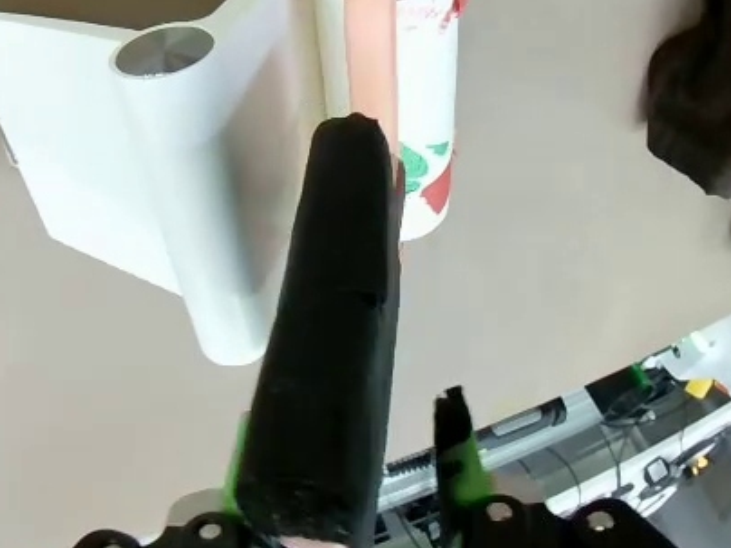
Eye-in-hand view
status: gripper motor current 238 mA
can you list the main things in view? black gripper fingers, a white object with a silver round end, a white item with coloured patches, a dark object, some cables and equipment
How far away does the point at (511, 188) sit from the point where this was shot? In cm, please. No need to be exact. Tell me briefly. It's 34 cm away.
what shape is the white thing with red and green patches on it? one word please cylindrical
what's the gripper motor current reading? the gripper motor current is 238 mA.
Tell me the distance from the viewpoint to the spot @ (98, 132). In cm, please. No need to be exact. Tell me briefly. Estimated at 18 cm.
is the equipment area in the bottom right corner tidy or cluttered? it's cluttered, with cables and assorted bits around.
